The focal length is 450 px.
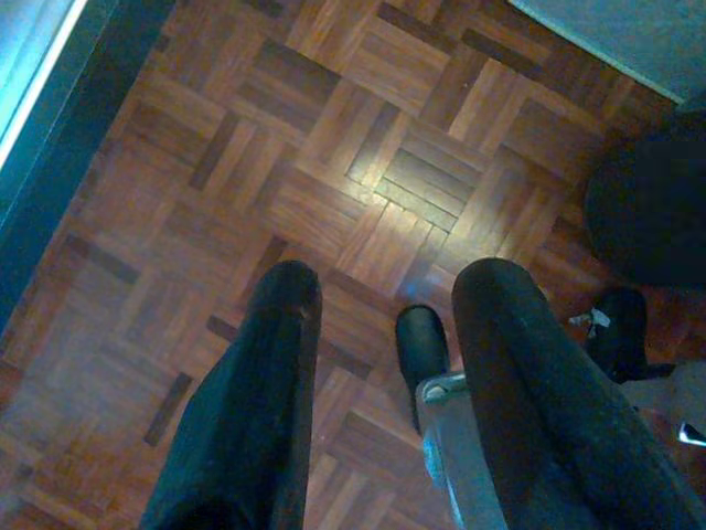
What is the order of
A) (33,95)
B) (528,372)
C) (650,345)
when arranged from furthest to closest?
(650,345) → (33,95) → (528,372)

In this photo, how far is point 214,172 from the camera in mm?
634

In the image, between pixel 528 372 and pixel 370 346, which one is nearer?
pixel 528 372

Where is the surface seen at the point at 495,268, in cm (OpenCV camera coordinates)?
(2.9, 0.1, 9.3)

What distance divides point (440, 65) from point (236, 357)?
2.092 feet

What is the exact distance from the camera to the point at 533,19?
0.612 m

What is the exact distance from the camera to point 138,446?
2.118 feet

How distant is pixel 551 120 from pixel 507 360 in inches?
25.27

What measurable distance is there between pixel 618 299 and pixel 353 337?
36.7 centimetres

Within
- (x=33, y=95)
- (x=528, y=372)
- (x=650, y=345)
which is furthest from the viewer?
(x=650, y=345)

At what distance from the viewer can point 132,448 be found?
646 mm

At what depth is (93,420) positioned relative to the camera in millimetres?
645

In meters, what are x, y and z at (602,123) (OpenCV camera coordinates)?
(0.342, -0.196, 0.621)

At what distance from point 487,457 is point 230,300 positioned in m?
0.590

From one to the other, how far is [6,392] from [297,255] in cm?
46.7

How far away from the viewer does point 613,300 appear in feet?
2.008

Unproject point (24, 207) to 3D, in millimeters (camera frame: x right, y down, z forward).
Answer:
(-417, -71, 560)

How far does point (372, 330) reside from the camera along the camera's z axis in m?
0.635

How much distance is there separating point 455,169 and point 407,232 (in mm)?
110

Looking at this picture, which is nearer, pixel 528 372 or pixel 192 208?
pixel 528 372

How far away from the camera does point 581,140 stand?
24.55 inches

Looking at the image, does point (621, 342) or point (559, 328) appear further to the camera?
point (621, 342)

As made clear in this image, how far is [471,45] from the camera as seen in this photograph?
0.617 metres
